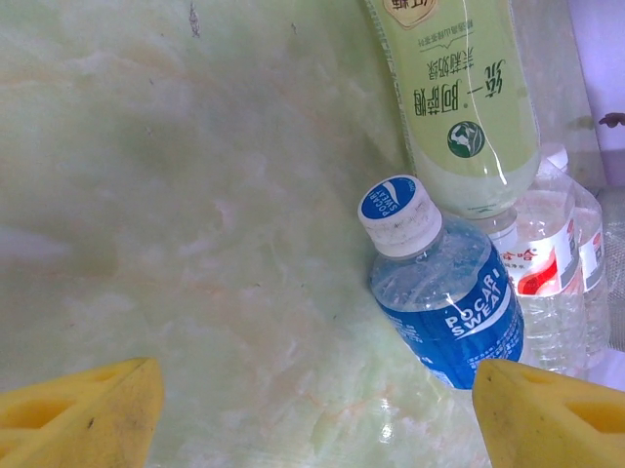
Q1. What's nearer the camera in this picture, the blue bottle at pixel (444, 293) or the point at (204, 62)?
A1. The point at (204, 62).

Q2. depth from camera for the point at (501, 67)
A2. 159 millimetres.

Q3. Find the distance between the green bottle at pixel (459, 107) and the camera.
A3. 165 millimetres.

